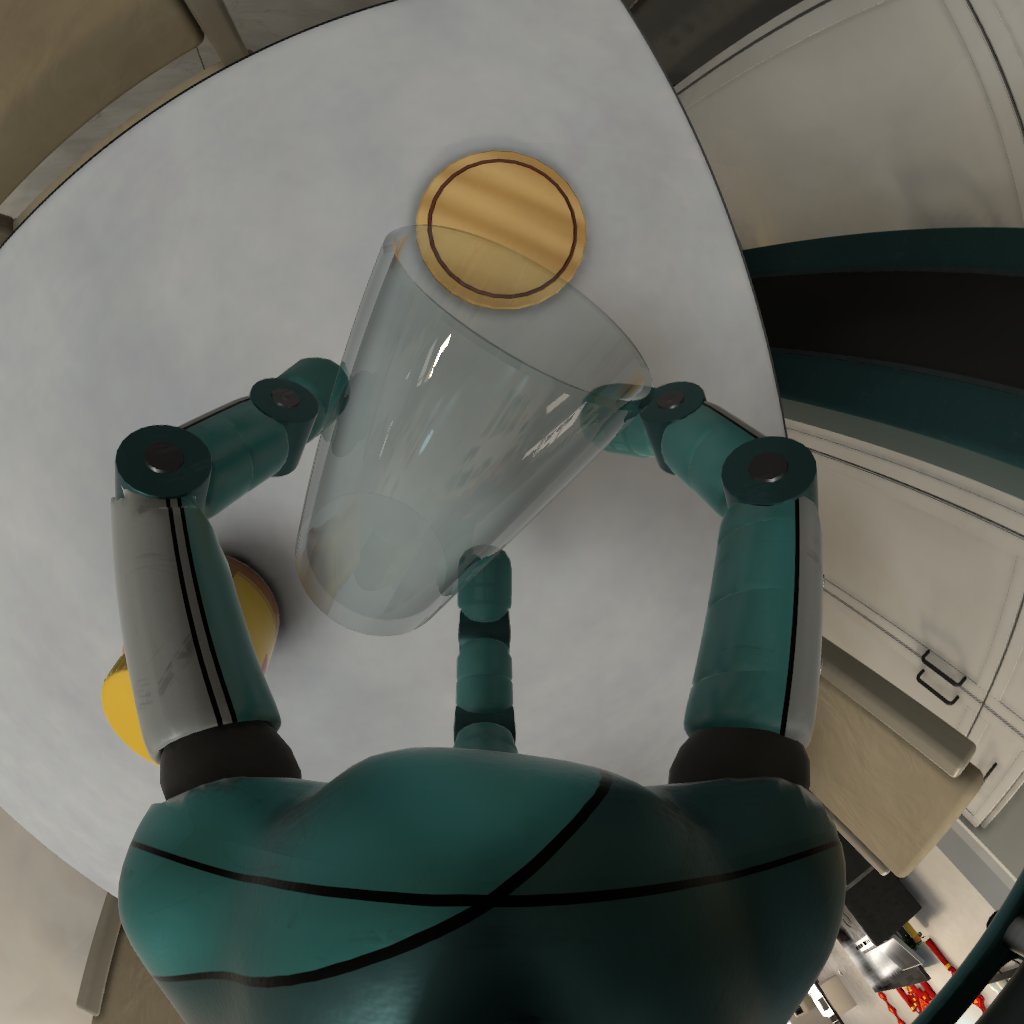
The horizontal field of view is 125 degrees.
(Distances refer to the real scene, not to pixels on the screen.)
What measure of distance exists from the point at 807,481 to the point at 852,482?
1051 mm

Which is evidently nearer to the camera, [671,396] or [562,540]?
[671,396]

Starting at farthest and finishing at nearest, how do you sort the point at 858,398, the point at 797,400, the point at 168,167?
the point at 797,400 → the point at 858,398 → the point at 168,167

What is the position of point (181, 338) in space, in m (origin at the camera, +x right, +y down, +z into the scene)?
(-0.155, -0.081, 0.172)

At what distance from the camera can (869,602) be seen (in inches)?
36.34

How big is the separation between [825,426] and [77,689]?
2.560 feet

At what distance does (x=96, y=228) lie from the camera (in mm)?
137

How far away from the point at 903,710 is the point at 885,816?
224 millimetres

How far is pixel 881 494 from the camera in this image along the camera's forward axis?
0.770m

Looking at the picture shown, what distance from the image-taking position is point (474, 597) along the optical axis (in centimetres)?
15.4

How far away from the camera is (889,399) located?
0.332 meters

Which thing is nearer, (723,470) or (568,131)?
(723,470)

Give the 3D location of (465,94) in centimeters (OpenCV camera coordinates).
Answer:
(-2.2, -19.9, 16.2)

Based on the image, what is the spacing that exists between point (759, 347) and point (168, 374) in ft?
1.044

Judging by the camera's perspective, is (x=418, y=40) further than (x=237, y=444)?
Yes

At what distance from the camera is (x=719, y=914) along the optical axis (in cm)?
2.4

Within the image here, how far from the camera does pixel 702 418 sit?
0.093 m

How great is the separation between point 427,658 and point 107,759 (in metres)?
0.288

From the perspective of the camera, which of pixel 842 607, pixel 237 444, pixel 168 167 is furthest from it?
pixel 842 607

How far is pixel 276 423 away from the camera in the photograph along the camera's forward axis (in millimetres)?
89

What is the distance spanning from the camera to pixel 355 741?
269 mm

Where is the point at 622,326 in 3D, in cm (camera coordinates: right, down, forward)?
(5.6, -9.3, 22.0)

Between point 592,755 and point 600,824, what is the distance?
34.5cm
